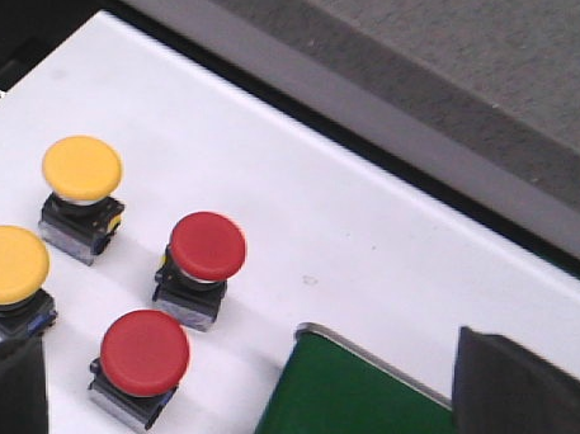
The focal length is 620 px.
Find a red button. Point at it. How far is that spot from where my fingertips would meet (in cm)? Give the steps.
Where the fingertips would meet: pixel (247, 413), depth: about 11.6 cm
Red button: pixel (145, 347), depth: about 26.7 cm
Ahead = object depth - fingertip depth = 26.7 - 11.6 = 15.1 cm
Right of the fingertips: about -4.4 cm
Down from the fingertips: about 1.5 cm
Distance = sqrt(ahead^2 + right^2 + down^2) = sqrt(15.1^2 + (-4.4)^2 + 1.5^2) = 15.8 cm
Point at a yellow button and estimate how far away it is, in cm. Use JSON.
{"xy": [1, 262], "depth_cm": 27.1}
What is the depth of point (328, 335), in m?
0.299
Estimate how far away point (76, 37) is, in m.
0.449
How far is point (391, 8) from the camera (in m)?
0.403
